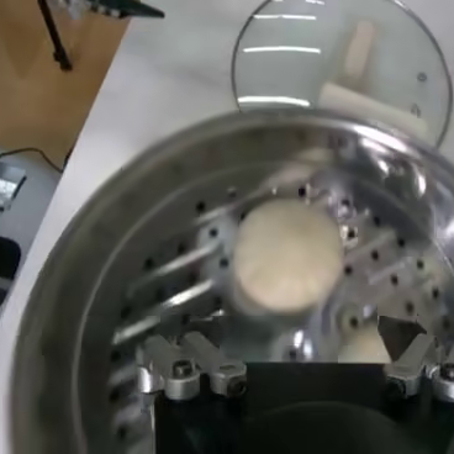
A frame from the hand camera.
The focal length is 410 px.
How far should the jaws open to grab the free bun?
2.9 in
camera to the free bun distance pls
10.1 in
